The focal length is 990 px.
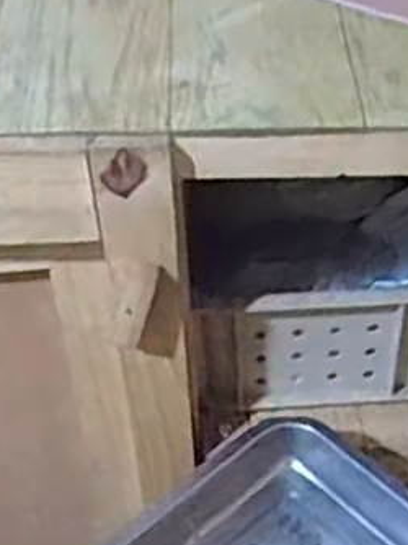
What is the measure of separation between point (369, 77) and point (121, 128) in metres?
0.177

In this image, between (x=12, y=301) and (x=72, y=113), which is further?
(x=12, y=301)

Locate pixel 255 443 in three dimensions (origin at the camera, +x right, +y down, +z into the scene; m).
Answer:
(0.041, 0.135, 0.776)

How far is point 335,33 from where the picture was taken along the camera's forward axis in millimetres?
735

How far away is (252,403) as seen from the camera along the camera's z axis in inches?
34.80

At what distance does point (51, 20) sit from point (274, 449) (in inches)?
14.45

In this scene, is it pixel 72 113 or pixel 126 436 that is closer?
pixel 72 113

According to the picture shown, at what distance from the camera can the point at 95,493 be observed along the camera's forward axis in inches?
35.31

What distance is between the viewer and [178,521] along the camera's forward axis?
2.430 feet

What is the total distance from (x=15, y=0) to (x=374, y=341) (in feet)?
1.307

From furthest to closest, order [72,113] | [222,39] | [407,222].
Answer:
1. [407,222]
2. [222,39]
3. [72,113]

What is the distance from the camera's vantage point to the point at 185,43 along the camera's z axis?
28.84 inches

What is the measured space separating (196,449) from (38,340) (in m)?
0.166

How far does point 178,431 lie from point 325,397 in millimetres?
144

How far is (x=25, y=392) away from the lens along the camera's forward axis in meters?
0.826

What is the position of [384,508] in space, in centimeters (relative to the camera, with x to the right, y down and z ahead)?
(13.9, 18.2, 74.8)

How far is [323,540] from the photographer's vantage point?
2.452 ft

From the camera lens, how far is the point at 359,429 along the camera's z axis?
0.871 metres

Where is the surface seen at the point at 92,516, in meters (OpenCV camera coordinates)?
(-0.103, 0.225, 0.916)

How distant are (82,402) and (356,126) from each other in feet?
1.109

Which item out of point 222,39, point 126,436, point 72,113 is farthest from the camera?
point 126,436

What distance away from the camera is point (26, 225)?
0.686 metres
